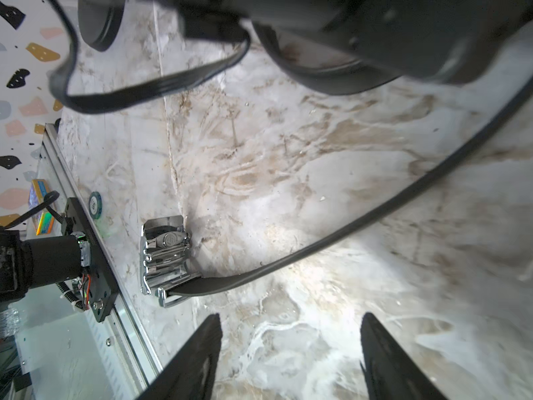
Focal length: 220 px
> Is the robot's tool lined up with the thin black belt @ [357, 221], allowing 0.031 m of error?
No.
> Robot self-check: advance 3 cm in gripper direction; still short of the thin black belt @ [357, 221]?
Yes.
